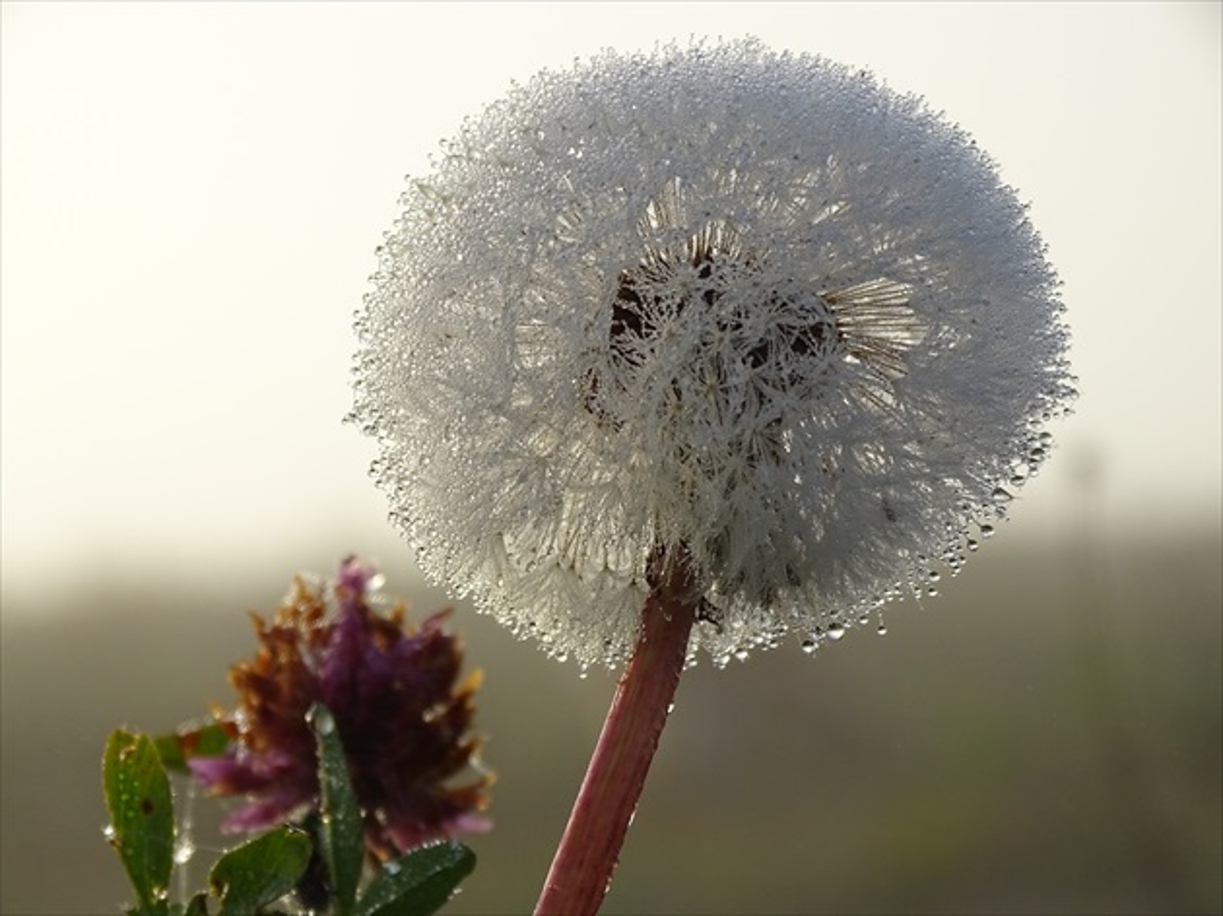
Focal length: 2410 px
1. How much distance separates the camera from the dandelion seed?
around 15.7 cm
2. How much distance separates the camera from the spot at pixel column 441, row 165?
around 16.3 cm
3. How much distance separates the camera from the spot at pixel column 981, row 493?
around 16.1 cm
